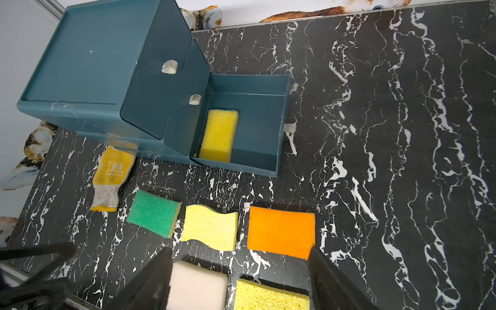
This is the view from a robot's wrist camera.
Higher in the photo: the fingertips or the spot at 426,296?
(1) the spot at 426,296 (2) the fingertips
2
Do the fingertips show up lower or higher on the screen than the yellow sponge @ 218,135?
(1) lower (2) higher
1
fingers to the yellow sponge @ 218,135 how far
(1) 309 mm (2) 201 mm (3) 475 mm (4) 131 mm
1
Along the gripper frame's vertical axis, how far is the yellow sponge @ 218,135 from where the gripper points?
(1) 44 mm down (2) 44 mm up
1
